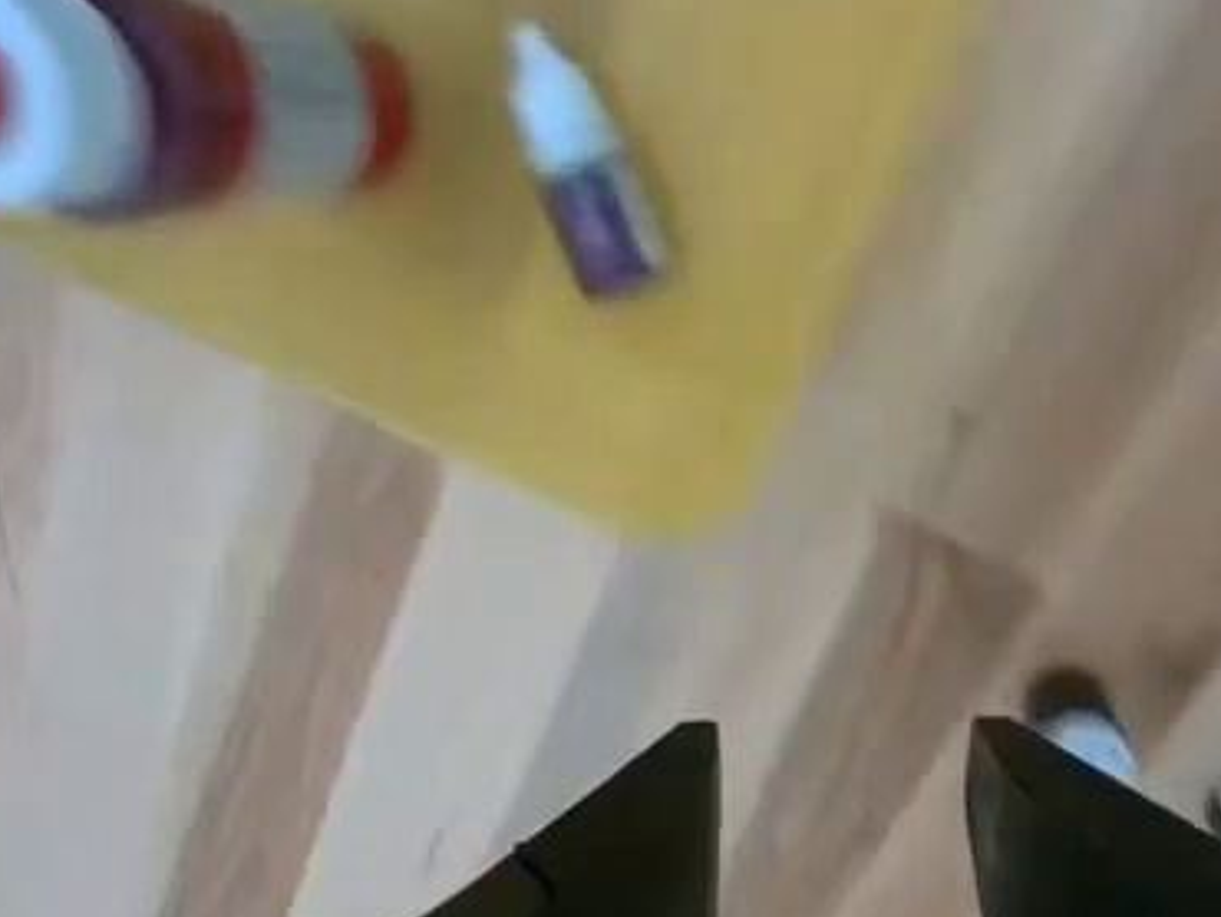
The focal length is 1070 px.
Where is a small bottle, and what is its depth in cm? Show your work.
Pixel: (595, 196)
Edges: (535, 174), (620, 139)
Span in the image = √((620 - 535)² + (174 - 139)²) = 92 px
Physical span ≈ 1.7 cm
Depth = focal length × physical span / span in the image = 1070 × 1.7 / 92 = 19.8 cm
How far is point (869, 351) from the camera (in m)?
0.221
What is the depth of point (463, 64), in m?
0.206
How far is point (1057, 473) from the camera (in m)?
0.227
